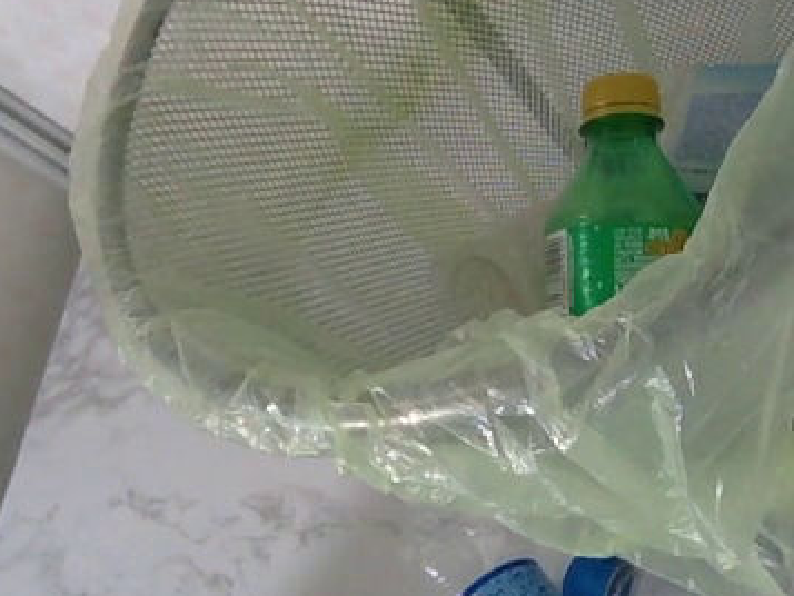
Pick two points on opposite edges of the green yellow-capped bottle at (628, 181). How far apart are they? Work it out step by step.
Physical span ≈ 4.7 cm
Endpoints: (552, 209), (673, 165)
Apparent span = √((673 − 552)² + (209 − 165)²) = 129 px
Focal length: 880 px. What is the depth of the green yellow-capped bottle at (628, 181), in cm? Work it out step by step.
Distance = focal length × physical span ÷ apparent span = 880 × 4.7 ÷ 129 = 32.1 cm
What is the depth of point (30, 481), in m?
0.716
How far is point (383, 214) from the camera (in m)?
0.366
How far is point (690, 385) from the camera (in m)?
0.125
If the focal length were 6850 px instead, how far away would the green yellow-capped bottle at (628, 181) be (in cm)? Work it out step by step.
Distance = focal length × physical span ÷ apparent span = 6850 × 4.7 ÷ 129 = 249.6 cm
